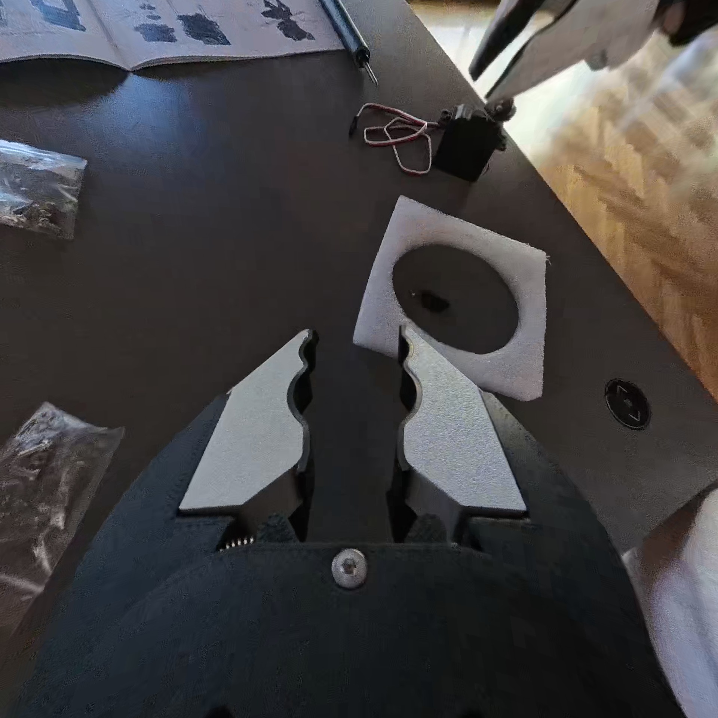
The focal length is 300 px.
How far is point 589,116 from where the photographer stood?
97.74 inches

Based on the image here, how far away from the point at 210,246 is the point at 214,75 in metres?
0.170

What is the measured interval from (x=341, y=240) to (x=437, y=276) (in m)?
0.072

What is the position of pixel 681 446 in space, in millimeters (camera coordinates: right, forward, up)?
(213, 199, -58)

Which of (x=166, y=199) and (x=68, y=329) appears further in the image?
(x=166, y=199)

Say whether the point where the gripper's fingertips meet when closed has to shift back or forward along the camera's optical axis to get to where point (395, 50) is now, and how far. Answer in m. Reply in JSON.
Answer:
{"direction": "forward", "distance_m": 0.156}

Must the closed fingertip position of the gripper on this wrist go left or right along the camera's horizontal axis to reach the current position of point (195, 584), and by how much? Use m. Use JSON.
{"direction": "left", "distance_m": 0.026}

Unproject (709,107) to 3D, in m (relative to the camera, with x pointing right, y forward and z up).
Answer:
(3.500, 3.007, 2.507)

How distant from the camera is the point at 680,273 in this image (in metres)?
1.932

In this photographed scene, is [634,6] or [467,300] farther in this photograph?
[467,300]

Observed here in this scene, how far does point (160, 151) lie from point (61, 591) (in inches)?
9.68

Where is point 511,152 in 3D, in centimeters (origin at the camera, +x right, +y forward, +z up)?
(14.3, 28.3, 19.3)

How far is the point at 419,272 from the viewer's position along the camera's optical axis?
209 mm

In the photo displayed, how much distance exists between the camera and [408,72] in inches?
11.75

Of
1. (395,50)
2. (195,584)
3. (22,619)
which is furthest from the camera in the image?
(395,50)

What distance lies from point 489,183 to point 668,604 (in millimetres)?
305

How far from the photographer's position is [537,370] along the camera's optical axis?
0.187 metres

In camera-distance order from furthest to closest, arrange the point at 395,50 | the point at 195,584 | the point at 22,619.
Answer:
the point at 395,50
the point at 22,619
the point at 195,584

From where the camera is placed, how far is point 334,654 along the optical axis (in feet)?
0.136

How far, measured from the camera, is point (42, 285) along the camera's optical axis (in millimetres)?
156

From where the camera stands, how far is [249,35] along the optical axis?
0.269m

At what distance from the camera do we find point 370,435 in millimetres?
162

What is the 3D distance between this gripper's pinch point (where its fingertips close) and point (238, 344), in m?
0.068

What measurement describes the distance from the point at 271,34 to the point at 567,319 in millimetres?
360

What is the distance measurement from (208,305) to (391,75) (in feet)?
0.970

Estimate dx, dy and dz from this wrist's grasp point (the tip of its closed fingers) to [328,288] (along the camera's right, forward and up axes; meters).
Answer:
(-0.018, 0.038, 0.030)

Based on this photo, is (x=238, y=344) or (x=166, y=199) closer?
(x=238, y=344)
